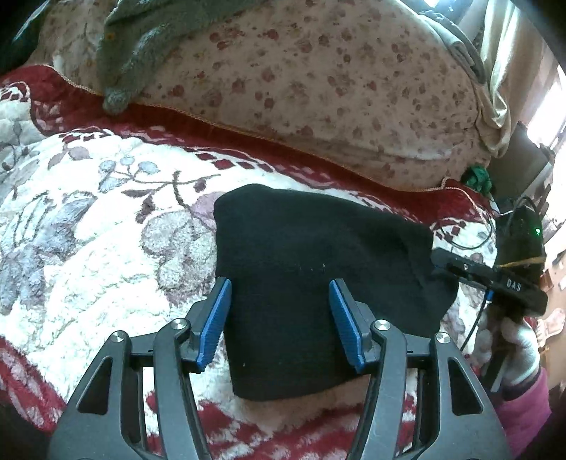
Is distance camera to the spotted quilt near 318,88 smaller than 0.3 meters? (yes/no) No.
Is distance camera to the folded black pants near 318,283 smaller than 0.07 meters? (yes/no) No.
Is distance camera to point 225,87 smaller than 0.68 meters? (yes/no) Yes.
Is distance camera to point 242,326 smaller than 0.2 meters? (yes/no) Yes.
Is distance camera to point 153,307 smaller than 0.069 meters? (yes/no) No.
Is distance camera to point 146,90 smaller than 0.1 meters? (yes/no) No.
